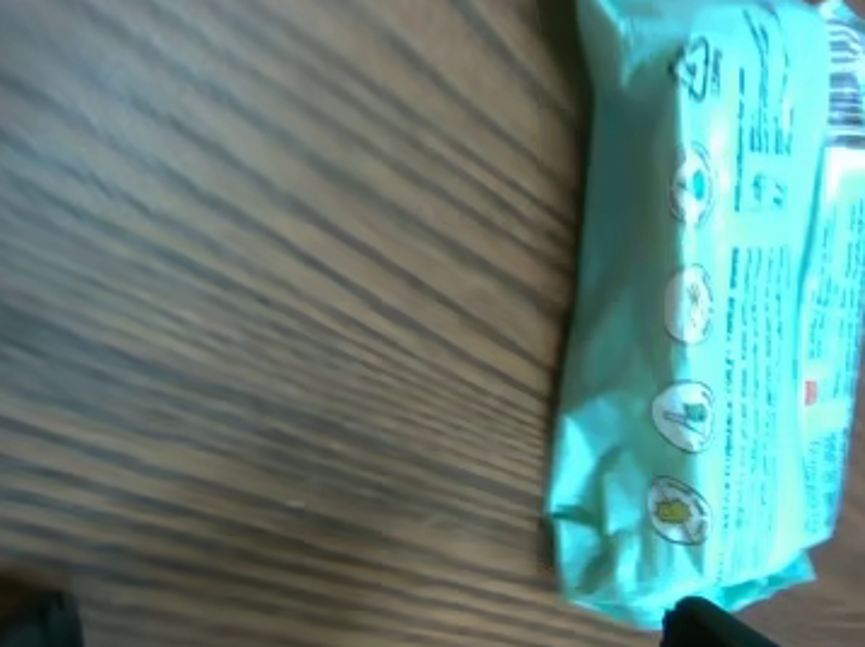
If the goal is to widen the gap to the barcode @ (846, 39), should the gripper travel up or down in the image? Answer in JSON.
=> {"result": "down"}
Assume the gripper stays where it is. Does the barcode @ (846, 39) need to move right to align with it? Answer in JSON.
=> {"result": false}
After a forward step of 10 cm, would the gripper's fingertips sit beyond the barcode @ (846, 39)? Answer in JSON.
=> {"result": true}
